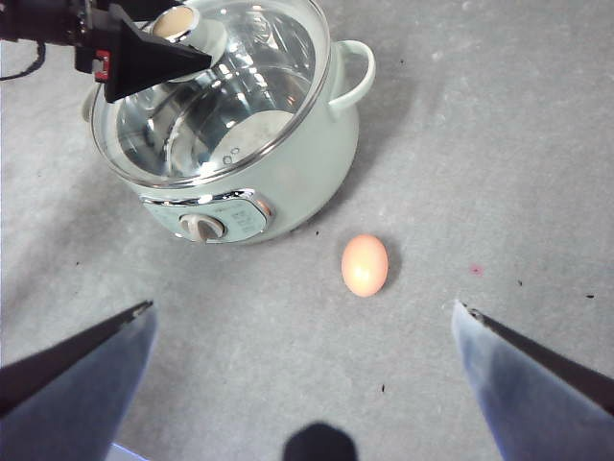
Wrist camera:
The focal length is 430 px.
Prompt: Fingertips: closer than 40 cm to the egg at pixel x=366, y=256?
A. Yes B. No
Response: A.

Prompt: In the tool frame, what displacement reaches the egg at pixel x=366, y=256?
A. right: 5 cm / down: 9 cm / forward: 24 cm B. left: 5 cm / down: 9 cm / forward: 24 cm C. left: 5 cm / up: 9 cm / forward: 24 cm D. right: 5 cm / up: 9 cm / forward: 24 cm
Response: A.

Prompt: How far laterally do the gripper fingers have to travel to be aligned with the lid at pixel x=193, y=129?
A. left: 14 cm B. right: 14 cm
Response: A.

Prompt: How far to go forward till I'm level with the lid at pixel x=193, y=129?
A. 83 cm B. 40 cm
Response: B.

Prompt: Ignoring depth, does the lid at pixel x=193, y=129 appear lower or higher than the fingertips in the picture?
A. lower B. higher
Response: B.

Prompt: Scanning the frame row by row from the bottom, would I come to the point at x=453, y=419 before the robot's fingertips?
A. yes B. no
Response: A.

